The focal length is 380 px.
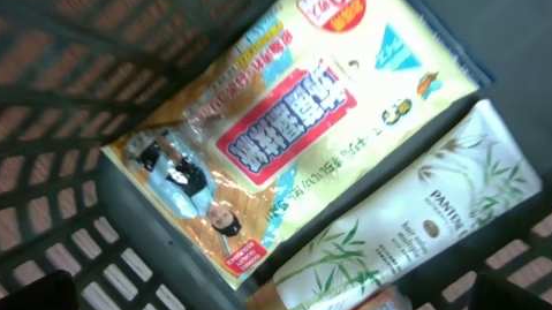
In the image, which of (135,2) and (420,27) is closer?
(135,2)

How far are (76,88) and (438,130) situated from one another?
0.225 metres

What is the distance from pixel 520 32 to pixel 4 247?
33.6 cm

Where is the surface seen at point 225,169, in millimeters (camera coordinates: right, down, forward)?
(-34, 10, 246)

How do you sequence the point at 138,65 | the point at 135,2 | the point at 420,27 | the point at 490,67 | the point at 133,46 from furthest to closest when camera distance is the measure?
1. the point at 490,67
2. the point at 420,27
3. the point at 138,65
4. the point at 133,46
5. the point at 135,2

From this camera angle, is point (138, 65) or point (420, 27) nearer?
point (138, 65)

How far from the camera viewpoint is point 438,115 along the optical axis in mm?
261

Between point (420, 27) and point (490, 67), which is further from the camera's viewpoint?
point (490, 67)

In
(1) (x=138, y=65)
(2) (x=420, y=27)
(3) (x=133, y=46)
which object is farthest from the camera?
(2) (x=420, y=27)

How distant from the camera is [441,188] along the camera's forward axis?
0.802ft

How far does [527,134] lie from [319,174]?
5.89 inches

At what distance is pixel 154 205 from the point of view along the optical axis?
0.259m

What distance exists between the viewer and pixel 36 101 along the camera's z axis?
0.528ft

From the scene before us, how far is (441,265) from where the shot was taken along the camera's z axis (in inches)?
10.49

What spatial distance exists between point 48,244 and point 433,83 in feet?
0.821

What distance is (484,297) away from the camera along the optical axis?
0.267ft

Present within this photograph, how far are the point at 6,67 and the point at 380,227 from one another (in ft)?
0.713

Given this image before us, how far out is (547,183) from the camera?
10.40 inches

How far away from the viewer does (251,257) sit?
0.262 m

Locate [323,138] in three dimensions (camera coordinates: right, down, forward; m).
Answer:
(0.030, -0.010, 0.243)

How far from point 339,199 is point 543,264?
12.9 cm

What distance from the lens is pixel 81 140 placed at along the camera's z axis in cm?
22.5

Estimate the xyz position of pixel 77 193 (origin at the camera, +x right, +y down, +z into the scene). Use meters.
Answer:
(-0.130, 0.025, 0.240)
